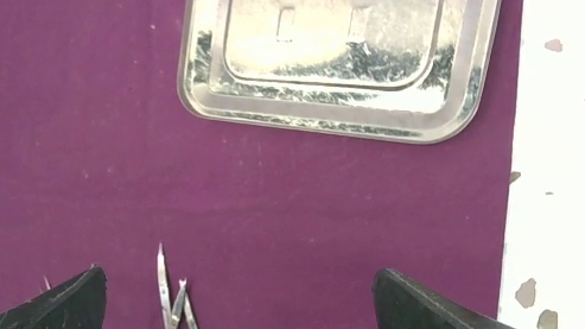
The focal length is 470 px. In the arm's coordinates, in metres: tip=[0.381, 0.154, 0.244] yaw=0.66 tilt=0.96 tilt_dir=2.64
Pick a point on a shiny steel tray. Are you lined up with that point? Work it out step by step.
Shiny steel tray: pixel (201, 59)
Spot straight below the gripper: (391, 238)
Gap right in the picture ≈ -0.165 m
Gap up in the picture ≈ 0.153 m
Picture right, in the arm's axes = (cos(yaw), sin(yaw)) = (cos(0.66), sin(0.66)) = (0.790, 0.613)
Picture up, in the arm's axes = (-sin(yaw), cos(yaw)) = (-0.613, 0.790)
Move = gap right × picture right + gap up × picture up = -0.165 × (0.790, 0.613) + 0.153 × (-0.613, 0.790) = (-0.224, 0.020) m
Goal = tip + move = (0.381, 0.154) + (-0.224, 0.020) = (0.157, 0.174) m
Distance to move = √((-0.224)² + 0.020²) = 0.225 m
Lined up (within 0.02 m)? 0.225 ≥ 0.02, so no
